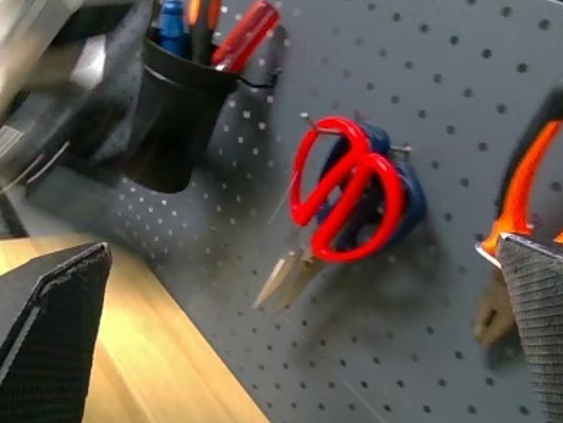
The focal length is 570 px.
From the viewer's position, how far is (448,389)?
375 mm

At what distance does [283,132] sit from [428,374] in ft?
0.722

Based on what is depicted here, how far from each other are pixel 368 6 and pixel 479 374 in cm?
25.3

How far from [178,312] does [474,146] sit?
0.378 metres

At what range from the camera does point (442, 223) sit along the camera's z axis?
36.3cm

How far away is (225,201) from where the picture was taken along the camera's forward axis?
21.89 inches

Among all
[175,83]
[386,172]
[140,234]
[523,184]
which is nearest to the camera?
[523,184]

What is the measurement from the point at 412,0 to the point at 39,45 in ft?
0.766

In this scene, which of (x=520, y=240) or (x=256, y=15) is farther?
(x=256, y=15)

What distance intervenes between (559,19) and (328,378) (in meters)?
0.312

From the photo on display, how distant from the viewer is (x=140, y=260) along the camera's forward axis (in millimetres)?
680

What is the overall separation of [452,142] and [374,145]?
0.047 metres

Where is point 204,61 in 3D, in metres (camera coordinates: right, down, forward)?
(-0.062, -0.120, 0.454)

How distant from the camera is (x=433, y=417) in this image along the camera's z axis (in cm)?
38.9

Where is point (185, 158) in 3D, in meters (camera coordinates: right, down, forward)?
(-0.077, -0.043, 0.455)

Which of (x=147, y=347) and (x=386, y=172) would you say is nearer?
(x=386, y=172)

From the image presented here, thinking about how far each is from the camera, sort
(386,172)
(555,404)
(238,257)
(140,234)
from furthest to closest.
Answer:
(140,234), (238,257), (386,172), (555,404)

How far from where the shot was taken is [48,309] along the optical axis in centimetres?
7.4

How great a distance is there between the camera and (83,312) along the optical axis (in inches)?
3.41

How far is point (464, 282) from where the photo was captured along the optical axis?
35.5 cm

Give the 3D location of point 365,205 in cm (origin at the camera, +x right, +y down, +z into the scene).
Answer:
(5.2, -0.4, 35.9)

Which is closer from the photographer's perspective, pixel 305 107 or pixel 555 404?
pixel 555 404

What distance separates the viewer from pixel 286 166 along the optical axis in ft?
1.567
